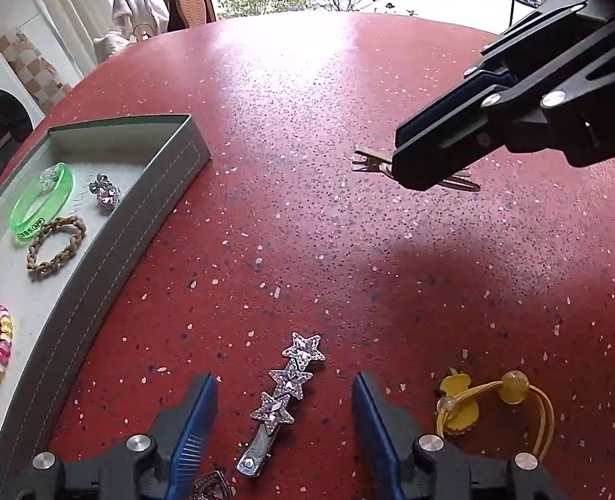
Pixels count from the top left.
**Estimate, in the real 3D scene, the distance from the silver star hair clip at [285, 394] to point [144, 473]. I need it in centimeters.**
6.7 centimeters.

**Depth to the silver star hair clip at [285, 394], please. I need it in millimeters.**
119 millimeters.

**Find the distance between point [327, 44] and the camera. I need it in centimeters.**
30.0 centimeters.

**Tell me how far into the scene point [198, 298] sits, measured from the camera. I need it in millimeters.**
156 millimeters.

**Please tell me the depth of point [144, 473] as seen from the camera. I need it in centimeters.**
5.8 centimeters.

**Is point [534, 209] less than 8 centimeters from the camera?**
No.

